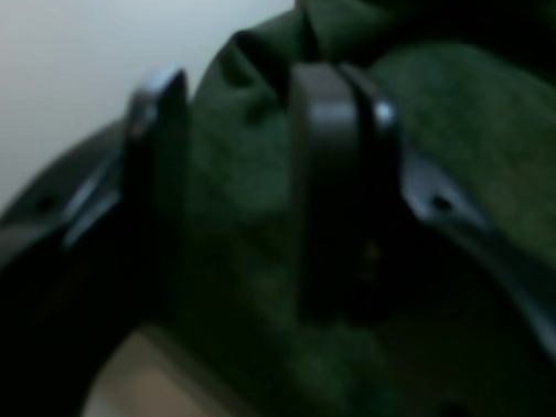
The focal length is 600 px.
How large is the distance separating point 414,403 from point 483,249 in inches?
1.20

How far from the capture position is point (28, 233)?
0.08m

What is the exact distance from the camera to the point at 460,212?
0.278 feet

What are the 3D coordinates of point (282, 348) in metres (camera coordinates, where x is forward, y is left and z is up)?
(0.170, -0.001, -0.038)

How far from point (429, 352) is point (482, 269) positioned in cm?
2.0

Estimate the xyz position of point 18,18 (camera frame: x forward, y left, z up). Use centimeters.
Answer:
(20.1, 9.0, 6.6)

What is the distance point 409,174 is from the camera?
91mm

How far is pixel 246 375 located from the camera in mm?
174

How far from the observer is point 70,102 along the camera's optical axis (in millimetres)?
199

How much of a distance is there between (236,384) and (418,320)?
0.10 metres

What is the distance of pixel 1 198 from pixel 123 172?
0.12 meters

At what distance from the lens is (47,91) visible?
198mm

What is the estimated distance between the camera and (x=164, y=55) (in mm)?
211

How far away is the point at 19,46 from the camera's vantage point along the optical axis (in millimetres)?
199

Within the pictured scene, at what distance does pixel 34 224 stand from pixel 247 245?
0.09 meters

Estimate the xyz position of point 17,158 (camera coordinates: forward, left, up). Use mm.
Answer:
(191, 85, 16)

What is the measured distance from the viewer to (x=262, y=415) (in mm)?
177
